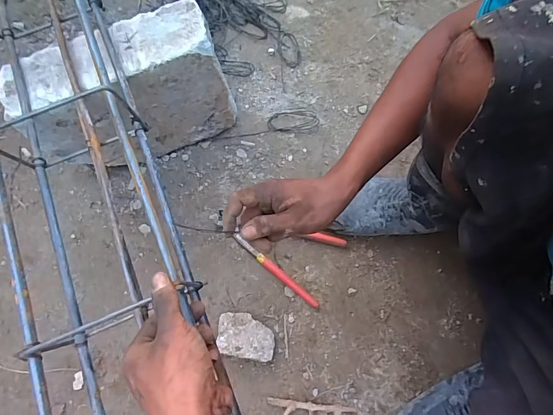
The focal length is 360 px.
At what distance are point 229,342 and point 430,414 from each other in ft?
0.963

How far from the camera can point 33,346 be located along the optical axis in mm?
293

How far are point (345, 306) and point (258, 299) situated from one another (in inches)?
5.57

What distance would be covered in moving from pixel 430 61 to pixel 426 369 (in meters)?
0.438

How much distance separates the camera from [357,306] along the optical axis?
577 mm

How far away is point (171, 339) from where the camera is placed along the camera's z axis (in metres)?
0.245

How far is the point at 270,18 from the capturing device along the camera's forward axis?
2.416 feet

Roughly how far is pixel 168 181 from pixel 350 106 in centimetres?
36.6

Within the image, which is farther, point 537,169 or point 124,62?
point 124,62

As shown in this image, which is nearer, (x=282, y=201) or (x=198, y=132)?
(x=282, y=201)

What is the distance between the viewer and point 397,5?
0.774 meters

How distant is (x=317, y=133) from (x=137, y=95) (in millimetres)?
316

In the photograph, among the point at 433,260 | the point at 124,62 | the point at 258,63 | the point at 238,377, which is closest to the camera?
the point at 124,62

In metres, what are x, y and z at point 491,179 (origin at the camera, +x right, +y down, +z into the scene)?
(0.149, -0.019, 0.249)

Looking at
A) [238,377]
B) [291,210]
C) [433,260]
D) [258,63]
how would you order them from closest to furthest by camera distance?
[291,210]
[238,377]
[433,260]
[258,63]

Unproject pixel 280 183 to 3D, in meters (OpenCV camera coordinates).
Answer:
(0.004, -0.025, 0.369)

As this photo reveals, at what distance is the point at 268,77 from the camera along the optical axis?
27.79 inches

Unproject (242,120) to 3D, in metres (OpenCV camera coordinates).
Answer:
(-0.063, -0.164, 0.674)

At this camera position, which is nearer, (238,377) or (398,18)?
(238,377)

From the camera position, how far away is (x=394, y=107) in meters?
0.379

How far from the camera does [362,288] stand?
0.587 meters

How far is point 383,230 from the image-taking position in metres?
0.570

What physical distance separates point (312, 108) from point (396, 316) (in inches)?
15.68
